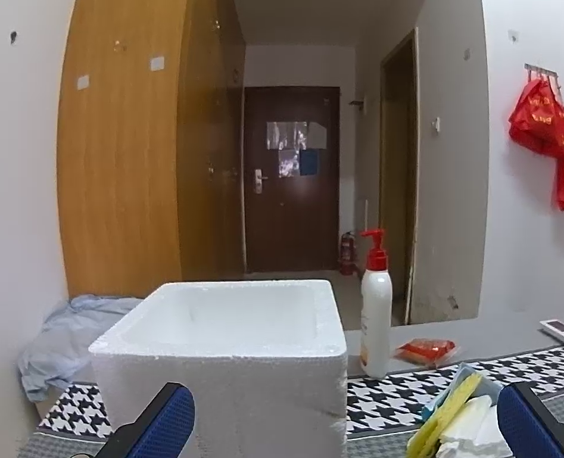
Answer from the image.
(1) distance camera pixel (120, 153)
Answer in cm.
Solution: 141.3 centimetres, roughly.
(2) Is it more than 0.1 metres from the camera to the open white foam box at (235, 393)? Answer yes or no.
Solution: Yes.
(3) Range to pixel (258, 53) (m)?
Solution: That's 3.780 metres.
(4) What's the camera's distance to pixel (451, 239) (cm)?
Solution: That's 169.0 centimetres.
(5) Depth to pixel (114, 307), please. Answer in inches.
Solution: Close to 54.7 inches.
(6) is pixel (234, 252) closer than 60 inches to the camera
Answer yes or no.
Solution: No.
